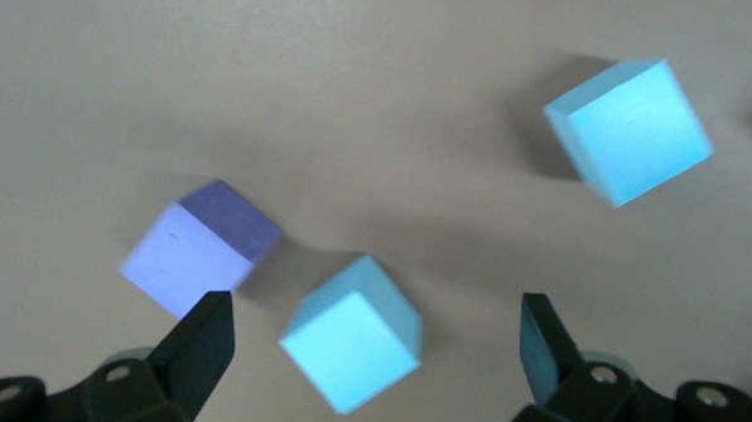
Input: Looking at the image, is the light blue block at x=351, y=336 situated on the gripper's left or right?
Output: left
Input: Is the light blue block at x=351, y=336 still farther away than 20 cm along the line the tool tip is pointing? Reply YES or NO.
Output: NO
Input: Is the purple block at x=203, y=247 left or right of the gripper, and by how much? Round it.
Output: 11 cm left
Input: fingertips to the purple block at x=203, y=247, forward component along the approach axis only? Round it.
Output: 12 cm
